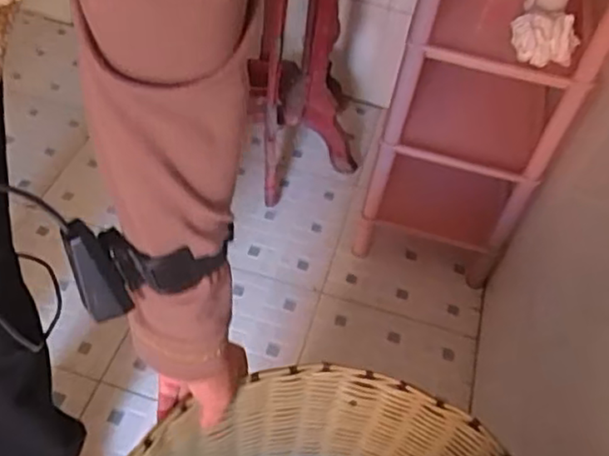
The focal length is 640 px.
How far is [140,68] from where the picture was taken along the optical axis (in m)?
0.311

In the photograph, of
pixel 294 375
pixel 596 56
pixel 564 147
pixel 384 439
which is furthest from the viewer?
pixel 564 147

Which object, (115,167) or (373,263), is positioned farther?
(373,263)

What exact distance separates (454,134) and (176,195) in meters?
1.047

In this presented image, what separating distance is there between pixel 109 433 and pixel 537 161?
2.597ft

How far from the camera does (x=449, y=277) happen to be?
50.18 inches

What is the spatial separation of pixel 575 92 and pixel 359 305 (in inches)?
21.16

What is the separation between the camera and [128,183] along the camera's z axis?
385 mm

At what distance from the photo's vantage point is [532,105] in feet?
4.008

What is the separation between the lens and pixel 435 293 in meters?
1.255

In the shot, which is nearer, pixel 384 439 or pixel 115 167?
pixel 115 167

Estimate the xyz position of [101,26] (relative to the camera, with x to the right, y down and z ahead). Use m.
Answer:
(-0.097, -0.096, 0.306)

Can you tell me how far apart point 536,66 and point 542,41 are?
1.83 inches

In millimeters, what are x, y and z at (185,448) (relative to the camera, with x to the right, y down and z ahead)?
(-107, 200, 580)

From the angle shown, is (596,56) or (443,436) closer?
(443,436)

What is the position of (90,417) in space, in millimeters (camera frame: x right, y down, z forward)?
(-342, 304, 1021)

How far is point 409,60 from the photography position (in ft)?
3.101

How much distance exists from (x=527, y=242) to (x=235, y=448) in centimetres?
64.0

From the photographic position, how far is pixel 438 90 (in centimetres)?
137.8

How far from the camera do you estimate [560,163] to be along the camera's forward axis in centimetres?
101.7

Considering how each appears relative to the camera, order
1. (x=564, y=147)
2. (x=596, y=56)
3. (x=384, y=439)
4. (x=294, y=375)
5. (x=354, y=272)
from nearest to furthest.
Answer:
(x=294, y=375) → (x=384, y=439) → (x=596, y=56) → (x=564, y=147) → (x=354, y=272)

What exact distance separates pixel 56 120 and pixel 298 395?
1.051 metres

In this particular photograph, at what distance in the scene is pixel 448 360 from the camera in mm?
1158
